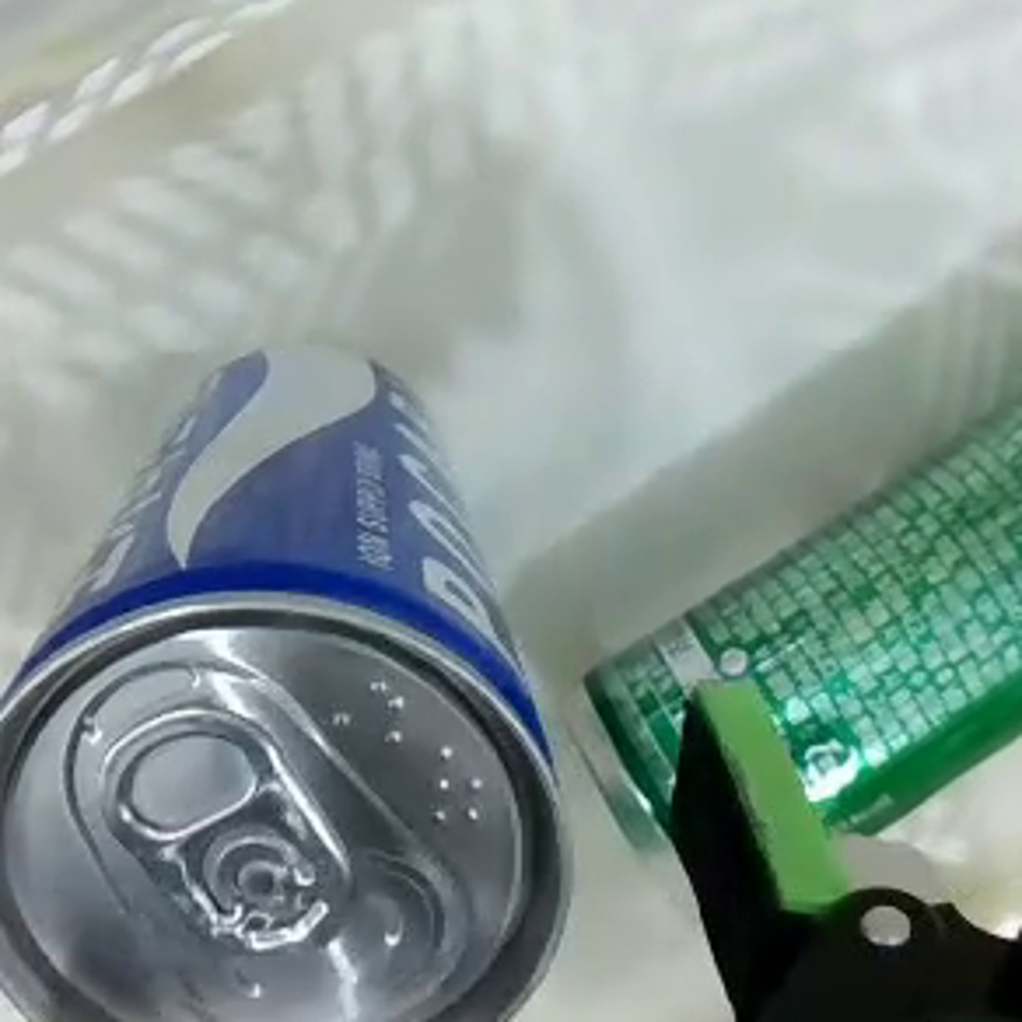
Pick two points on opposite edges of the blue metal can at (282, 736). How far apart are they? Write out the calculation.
Real size ≈ 4.6 cm
Edges: (27, 660), (557, 818)
Size in the image = √((557 - 27)² + (818 - 660)²) = 553 px
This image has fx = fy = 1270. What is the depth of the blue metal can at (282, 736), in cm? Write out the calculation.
Distance = focal length × real size / size in the image = 1270 × 4.6 / 553 = 10.6 cm
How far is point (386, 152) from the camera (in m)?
0.215
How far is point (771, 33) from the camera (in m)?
0.211
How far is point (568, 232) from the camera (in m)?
0.218
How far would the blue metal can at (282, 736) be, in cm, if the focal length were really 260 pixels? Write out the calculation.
Distance = focal length × real size / size in the image = 260 × 4.6 / 553 = 2.2 cm
